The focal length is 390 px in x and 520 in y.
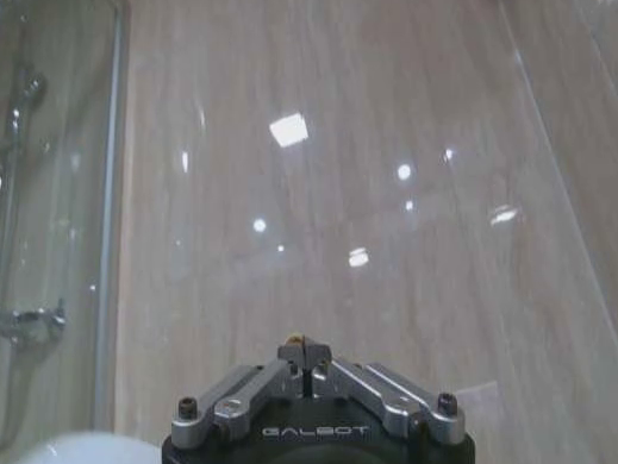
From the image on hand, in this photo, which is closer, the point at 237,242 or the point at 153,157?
the point at 237,242

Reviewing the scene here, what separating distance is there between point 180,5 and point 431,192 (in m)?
0.975

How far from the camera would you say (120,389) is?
0.936 meters

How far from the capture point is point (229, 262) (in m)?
0.919

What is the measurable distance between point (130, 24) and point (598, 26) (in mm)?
1373

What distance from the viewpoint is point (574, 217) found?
27.02 inches

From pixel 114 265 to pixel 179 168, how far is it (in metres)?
0.264

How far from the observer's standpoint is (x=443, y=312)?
721 mm

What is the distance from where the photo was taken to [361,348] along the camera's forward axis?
2.485 feet

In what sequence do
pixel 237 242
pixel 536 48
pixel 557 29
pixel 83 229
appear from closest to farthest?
pixel 557 29 → pixel 536 48 → pixel 237 242 → pixel 83 229

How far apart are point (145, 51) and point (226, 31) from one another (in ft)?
1.059

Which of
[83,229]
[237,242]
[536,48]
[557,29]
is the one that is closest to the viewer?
[557,29]

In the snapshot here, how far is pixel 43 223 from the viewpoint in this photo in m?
0.918

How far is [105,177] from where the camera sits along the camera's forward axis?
1107 millimetres

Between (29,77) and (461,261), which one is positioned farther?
(29,77)

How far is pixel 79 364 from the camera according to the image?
931 millimetres

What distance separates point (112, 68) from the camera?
1.248 m

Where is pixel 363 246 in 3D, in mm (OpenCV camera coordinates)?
(113, 24, 814)

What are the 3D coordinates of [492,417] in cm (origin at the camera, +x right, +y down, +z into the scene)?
(30.1, 22.9, 64.3)

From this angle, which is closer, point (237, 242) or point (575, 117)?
point (575, 117)

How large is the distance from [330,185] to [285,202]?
4.41 inches

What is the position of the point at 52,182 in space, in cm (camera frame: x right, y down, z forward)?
(-66.5, -9.6, 95.9)

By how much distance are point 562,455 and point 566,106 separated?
412mm
